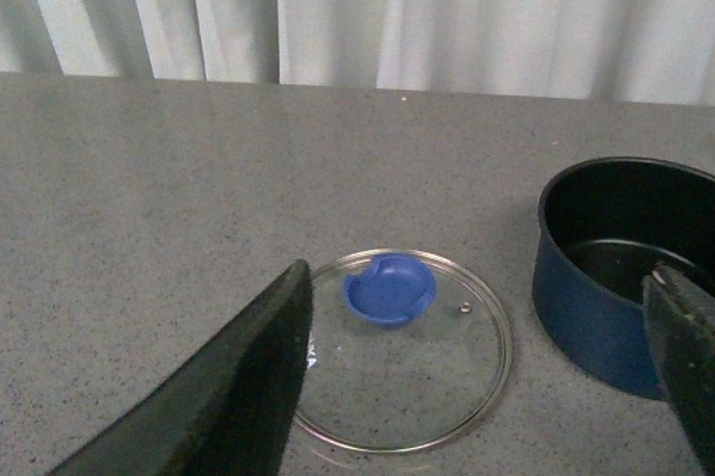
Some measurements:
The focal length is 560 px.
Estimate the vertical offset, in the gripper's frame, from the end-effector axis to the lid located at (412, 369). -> 23.0 centimetres down
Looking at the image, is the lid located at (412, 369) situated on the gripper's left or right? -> Left
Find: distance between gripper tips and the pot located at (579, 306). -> 26.4 centimetres
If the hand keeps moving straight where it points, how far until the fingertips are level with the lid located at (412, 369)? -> 17.3 centimetres
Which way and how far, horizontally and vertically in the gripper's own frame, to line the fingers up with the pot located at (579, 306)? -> 8.7 centimetres right, 17.6 centimetres down
